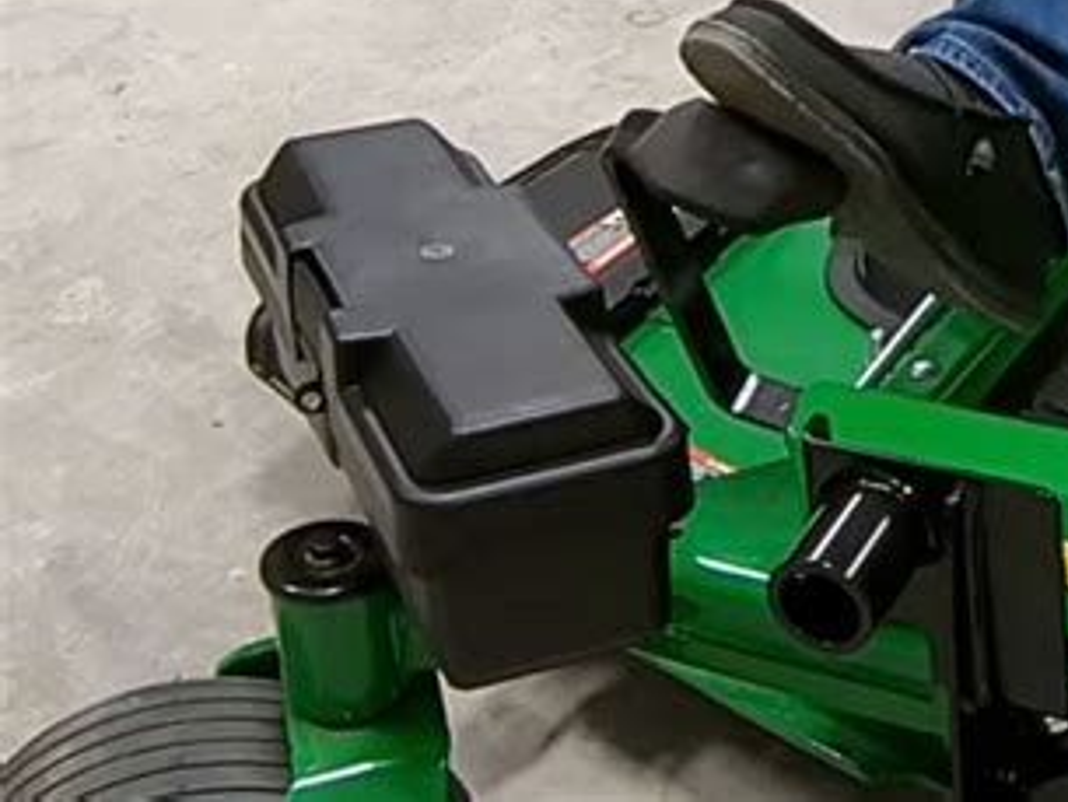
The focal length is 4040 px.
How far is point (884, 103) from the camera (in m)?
2.77
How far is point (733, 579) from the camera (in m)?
2.86
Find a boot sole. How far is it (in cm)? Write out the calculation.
Position in the image: (852, 155)
Edges: (702, 22), (1024, 327)
Apparent size = sqrt((1024 - 702)^2 + (327 - 22)^2) = 444 px
Real size: about 30.1 cm
Depth = focal length * real size / apparent size = 4040 * 30.1 / 444 = 273.9 cm
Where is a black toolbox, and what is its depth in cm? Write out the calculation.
Position in the image: (467, 397)
Edges: (313, 138), (607, 642)
Apparent size = sqrt((607 - 313)^2 + (642 - 138)^2) = 583 px
Real size: about 35.9 cm
Depth = focal length * real size / apparent size = 4040 * 35.9 / 583 = 248.8 cm
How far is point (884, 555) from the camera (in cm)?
259.1
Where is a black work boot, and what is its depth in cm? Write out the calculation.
Position in the image: (898, 152)
Edges: (712, 15), (1045, 271)
Apparent size = sqrt((1045 - 712)^2 + (271 - 15)^2) = 420 px
Real size: about 28.9 cm
Depth = focal length * real size / apparent size = 4040 * 28.9 / 420 = 278.0 cm
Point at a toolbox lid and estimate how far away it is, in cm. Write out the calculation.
Position in the image: (446, 306)
Edges: (295, 141), (583, 460)
Apparent size = sqrt((583 - 295)^2 + (460 - 141)^2) = 430 px
Real size: about 27.2 cm
Depth = focal length * real size / apparent size = 4040 * 27.2 / 430 = 255.6 cm
